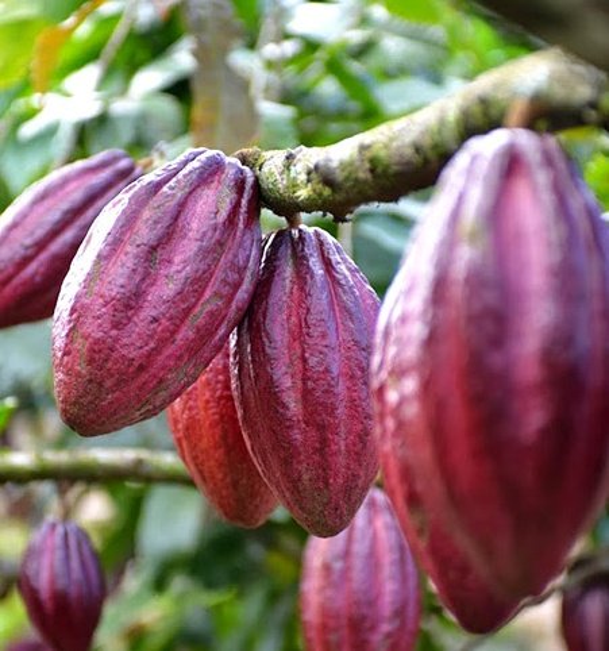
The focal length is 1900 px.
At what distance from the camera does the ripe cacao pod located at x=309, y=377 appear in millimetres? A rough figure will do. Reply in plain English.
1073 millimeters or so.
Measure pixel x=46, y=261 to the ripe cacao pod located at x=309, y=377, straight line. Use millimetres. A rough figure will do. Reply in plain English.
About 258 millimeters.
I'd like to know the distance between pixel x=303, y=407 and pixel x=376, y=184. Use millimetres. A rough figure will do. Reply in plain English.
About 149 millimeters.
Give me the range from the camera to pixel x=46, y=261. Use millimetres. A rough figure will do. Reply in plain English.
Roughly 1251 millimeters.
